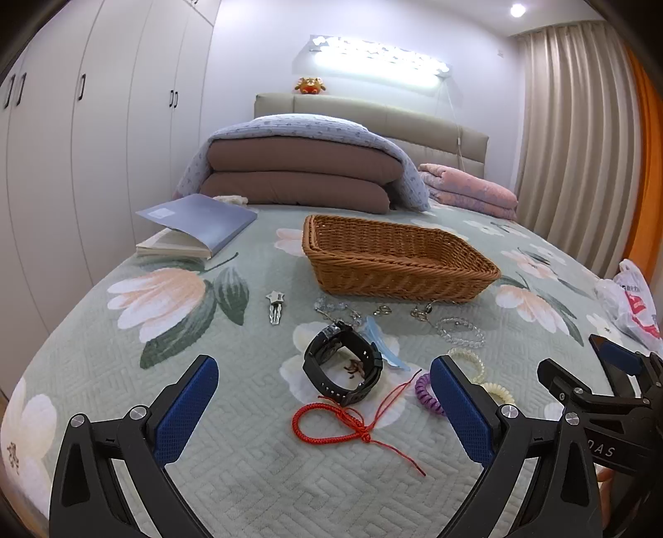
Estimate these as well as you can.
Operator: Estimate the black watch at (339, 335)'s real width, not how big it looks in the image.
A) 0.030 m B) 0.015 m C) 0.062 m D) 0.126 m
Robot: C
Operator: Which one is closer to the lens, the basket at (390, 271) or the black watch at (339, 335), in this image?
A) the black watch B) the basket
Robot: A
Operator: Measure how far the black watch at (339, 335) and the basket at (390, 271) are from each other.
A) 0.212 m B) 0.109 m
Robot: B
